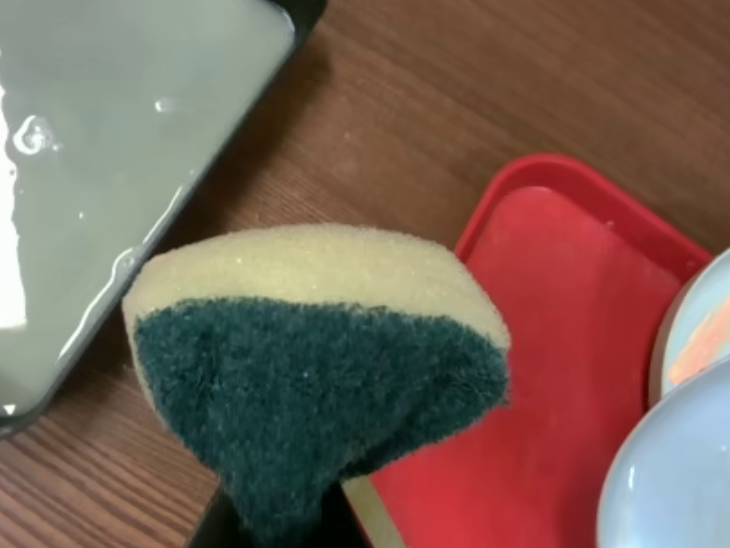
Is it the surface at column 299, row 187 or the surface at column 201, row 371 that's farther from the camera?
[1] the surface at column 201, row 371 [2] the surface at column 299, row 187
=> 2
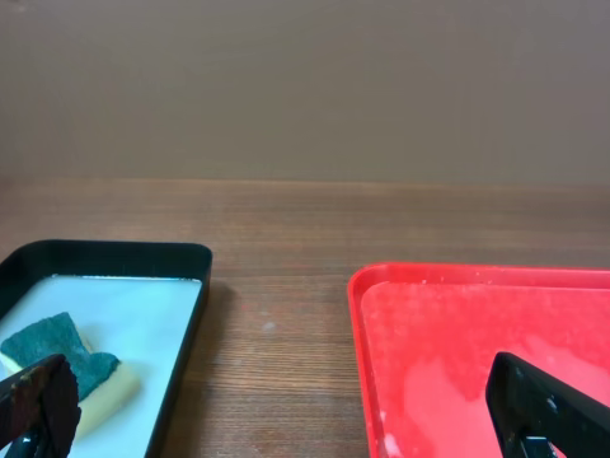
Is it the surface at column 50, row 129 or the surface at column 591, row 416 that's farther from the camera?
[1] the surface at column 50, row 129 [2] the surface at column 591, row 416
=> 1
